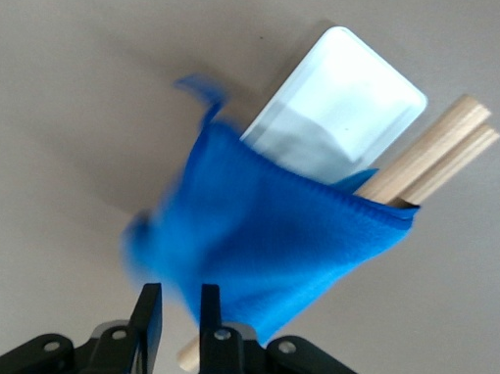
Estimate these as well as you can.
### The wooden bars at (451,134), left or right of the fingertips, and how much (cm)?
13.0 cm right

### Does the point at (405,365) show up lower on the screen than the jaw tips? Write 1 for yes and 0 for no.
1

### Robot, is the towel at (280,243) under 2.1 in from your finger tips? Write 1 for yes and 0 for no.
0

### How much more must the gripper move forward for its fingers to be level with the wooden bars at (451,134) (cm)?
2.6 cm

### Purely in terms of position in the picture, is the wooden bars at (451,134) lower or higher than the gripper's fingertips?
higher

